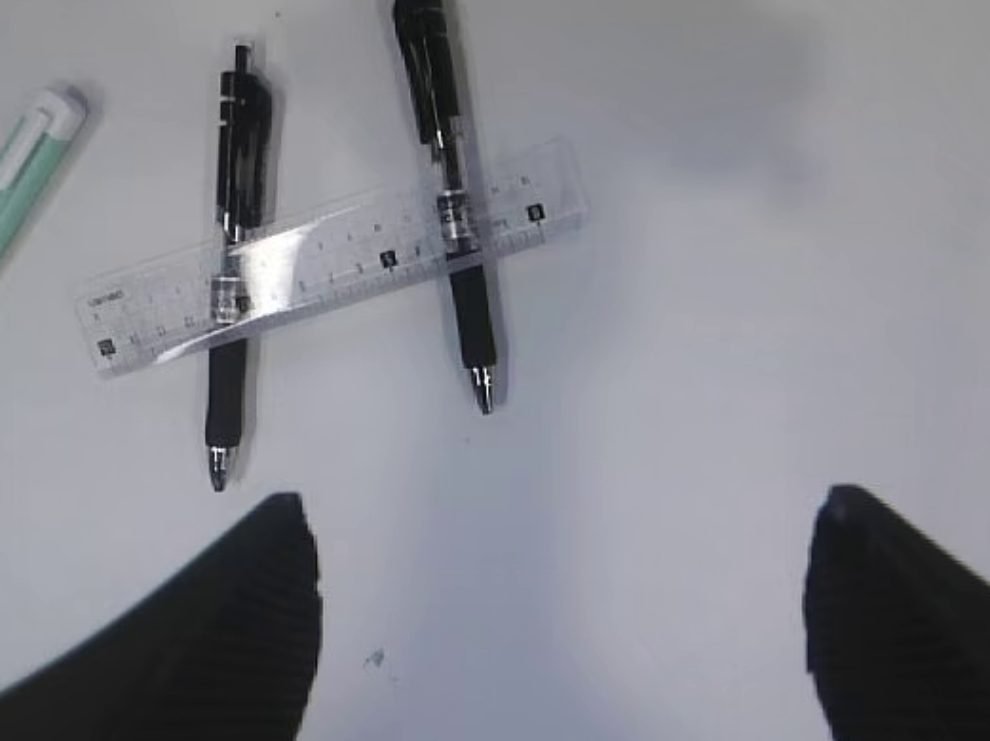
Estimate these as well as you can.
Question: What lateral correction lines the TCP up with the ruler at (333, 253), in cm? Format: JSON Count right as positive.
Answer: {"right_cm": -6.9}

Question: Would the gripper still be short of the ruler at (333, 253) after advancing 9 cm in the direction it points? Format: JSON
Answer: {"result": true}

